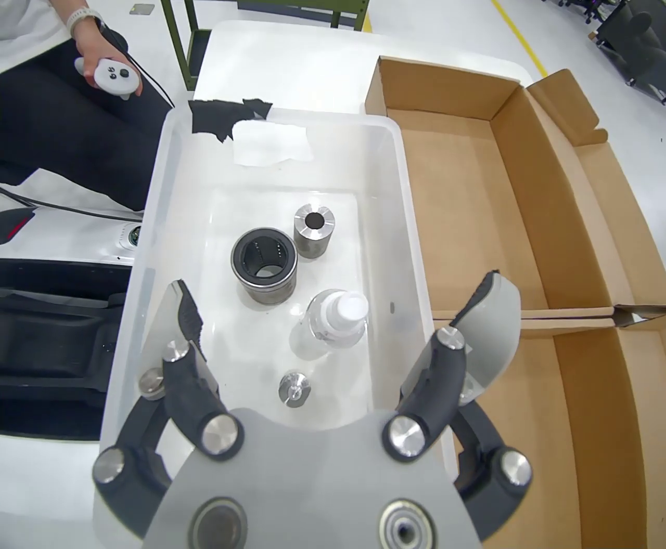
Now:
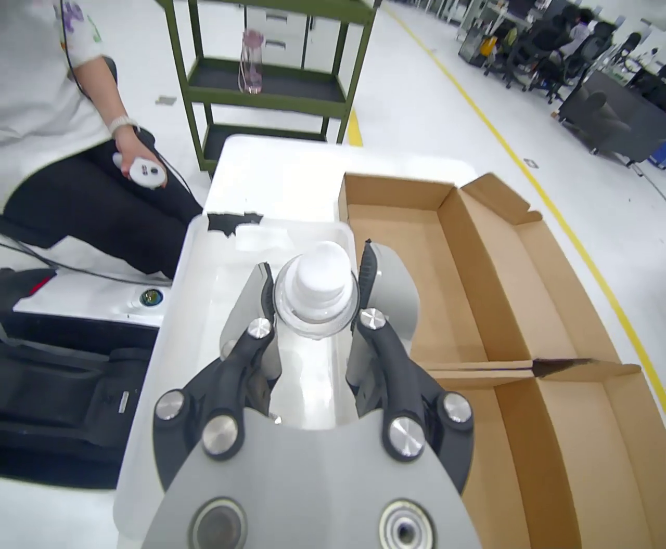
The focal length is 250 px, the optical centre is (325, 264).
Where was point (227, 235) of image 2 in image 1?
[220, 139]
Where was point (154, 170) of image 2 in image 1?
[124, 73]
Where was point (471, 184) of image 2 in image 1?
[538, 85]
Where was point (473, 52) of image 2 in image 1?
out of view
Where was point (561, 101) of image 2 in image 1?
[600, 21]
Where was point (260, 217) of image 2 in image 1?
[267, 106]
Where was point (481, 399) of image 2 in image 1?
[535, 350]
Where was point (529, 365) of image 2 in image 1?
[610, 313]
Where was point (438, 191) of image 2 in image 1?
[499, 91]
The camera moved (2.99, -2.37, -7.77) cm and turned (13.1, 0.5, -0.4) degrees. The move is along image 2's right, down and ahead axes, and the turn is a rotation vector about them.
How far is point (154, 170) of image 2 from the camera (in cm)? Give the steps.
Same point in image 1: (124, 73)
Lens distortion: too large to triangulate
Depth ≈ 52.4 cm
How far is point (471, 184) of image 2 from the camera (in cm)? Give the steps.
Same point in image 1: (538, 85)
Lens distortion: too large to triangulate
Depth ≈ 43.6 cm
